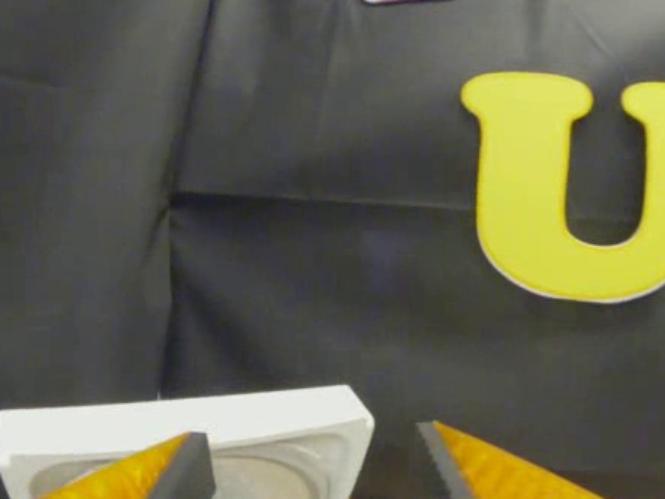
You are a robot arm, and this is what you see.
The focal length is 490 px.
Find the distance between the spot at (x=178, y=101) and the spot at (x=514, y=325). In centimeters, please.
Just about 70.5cm.

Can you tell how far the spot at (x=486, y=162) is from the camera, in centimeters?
Depth: 62.2cm.

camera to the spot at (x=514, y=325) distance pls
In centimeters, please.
62.9cm.

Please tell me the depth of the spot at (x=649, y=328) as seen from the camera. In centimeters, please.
Depth: 54.3cm.

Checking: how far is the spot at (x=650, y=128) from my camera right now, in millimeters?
The spot at (x=650, y=128) sits about 514mm away.

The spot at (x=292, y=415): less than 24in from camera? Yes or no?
yes

